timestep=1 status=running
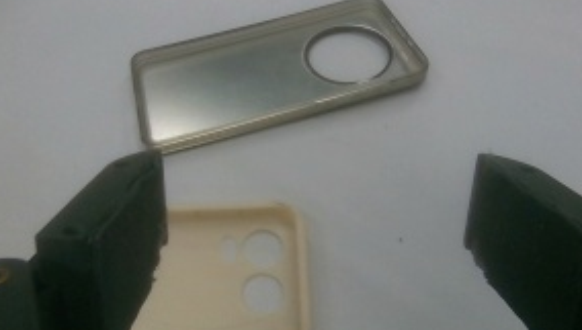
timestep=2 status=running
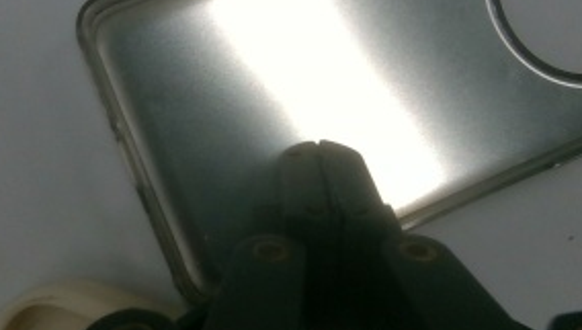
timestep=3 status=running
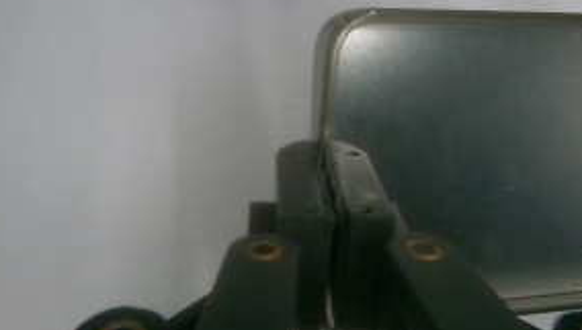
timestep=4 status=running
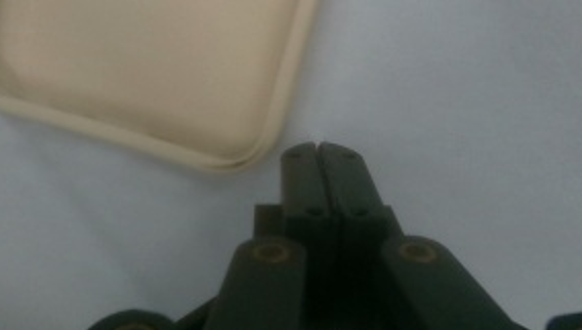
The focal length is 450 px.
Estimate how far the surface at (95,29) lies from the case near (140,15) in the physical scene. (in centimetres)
~1.3 cm
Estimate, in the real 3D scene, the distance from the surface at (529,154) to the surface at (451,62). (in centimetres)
Roughly 3.2 cm.
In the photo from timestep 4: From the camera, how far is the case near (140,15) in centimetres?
It's 11.0 cm away.
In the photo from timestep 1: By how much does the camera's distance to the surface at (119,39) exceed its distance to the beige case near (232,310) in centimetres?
By about 10.7 cm.
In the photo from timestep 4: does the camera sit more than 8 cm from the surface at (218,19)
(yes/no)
Yes.
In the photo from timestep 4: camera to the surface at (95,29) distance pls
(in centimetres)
Roughly 11.1 cm.
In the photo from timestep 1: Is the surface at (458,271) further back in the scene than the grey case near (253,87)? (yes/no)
No.
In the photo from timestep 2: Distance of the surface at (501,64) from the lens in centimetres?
I'd say 12.5 cm.
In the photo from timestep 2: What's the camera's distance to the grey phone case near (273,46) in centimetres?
About 11.7 cm.
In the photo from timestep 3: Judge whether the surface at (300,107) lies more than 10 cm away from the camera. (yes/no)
Yes.
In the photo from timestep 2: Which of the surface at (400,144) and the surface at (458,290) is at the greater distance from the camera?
The surface at (400,144) is deeper.
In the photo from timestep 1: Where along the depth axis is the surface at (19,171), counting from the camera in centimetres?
The surface at (19,171) sits about 23.1 cm away.
